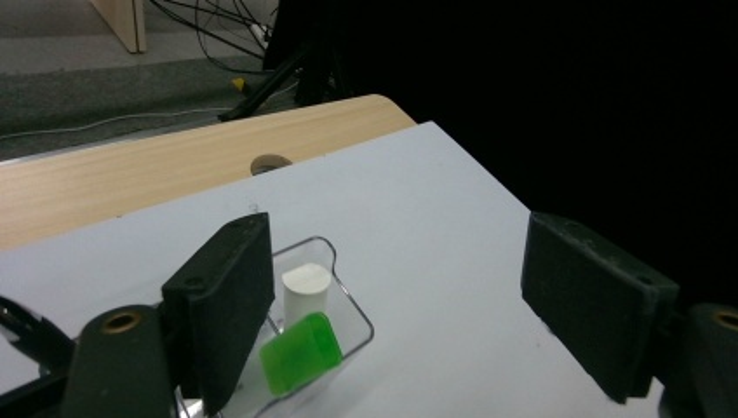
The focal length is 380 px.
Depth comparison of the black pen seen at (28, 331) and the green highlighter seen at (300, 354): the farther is the green highlighter.
